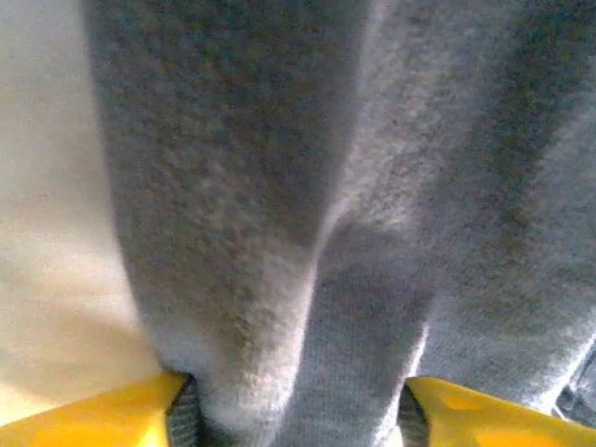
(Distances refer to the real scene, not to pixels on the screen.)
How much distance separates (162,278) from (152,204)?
15mm

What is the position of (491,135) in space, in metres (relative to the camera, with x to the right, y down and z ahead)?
(0.033, -0.015, 0.086)

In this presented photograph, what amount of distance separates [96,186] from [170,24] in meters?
0.026

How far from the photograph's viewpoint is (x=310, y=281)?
3.47 inches

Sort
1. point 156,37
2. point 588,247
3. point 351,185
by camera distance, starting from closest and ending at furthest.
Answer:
point 156,37
point 351,185
point 588,247

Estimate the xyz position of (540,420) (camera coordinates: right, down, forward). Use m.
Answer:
(0.035, 0.028, 0.074)

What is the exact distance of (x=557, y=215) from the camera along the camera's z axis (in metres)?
0.098

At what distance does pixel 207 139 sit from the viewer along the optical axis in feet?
0.225

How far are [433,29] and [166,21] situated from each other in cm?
3.6

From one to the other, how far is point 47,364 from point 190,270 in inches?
1.36

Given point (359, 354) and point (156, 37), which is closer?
point (156, 37)

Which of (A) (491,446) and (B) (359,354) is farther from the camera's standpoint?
(B) (359,354)

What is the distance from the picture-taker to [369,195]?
3.35 inches

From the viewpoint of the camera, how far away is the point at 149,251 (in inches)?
3.16

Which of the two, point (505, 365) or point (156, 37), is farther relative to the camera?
point (505, 365)

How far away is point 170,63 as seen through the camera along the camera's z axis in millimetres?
63

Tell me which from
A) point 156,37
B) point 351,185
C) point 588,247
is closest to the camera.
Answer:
point 156,37

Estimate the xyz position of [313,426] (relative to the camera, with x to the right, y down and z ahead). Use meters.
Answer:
(0.003, 0.045, 0.115)

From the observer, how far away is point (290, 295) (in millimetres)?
86

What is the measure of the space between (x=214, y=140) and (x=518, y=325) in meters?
0.078

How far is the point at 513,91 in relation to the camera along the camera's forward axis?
0.266ft

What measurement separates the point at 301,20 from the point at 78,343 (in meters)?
0.067

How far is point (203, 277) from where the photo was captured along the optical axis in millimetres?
82
